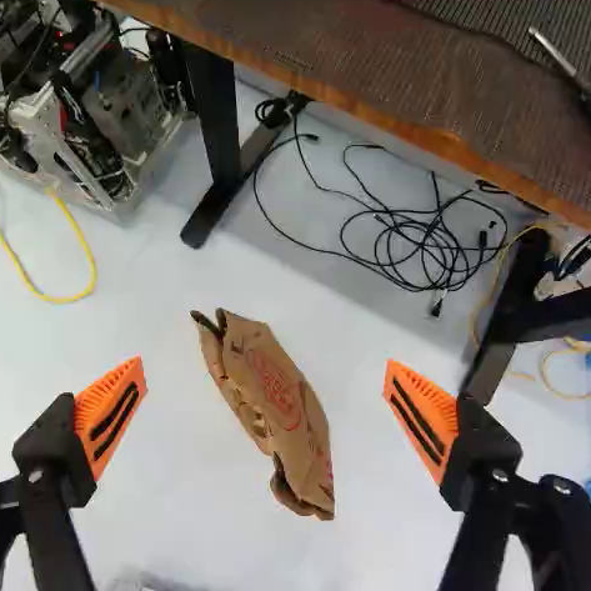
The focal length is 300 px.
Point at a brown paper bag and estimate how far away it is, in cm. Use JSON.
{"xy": [266, 390], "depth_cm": 53.3}
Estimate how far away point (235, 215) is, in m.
0.90
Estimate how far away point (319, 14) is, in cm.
24.4
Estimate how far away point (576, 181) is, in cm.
20.9
